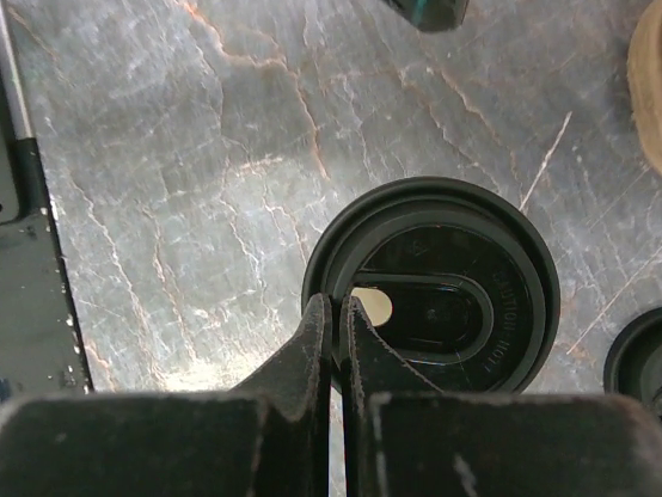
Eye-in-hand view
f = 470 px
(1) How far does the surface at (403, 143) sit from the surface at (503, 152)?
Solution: 6.0 cm.
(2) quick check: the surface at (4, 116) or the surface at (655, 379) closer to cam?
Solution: The surface at (655, 379).
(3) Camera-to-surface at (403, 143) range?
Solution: 28.3 cm.
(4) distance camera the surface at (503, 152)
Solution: 27.6 cm.
